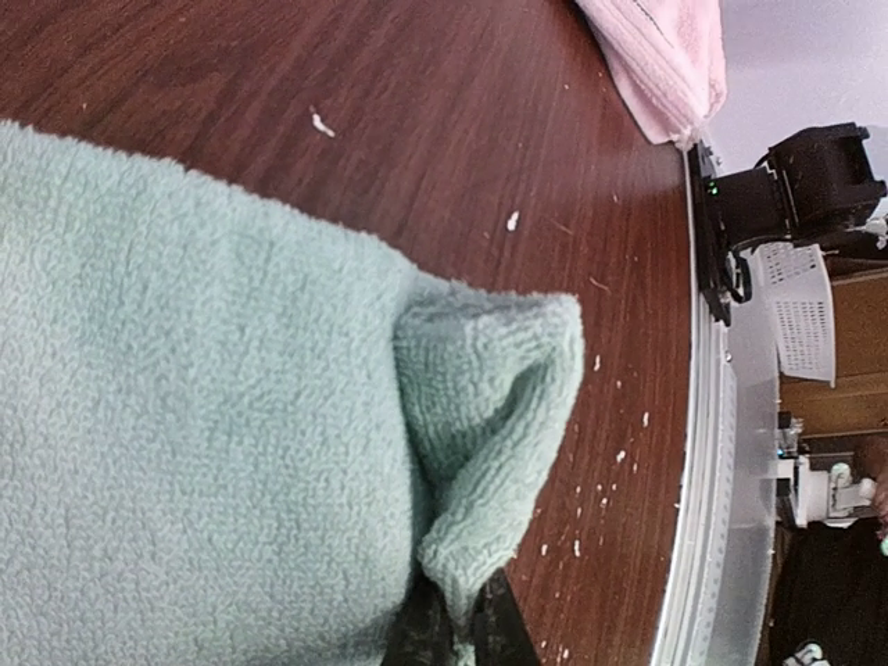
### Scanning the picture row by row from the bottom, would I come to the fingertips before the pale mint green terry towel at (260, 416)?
Yes.

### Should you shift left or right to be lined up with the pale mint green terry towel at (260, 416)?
Left.

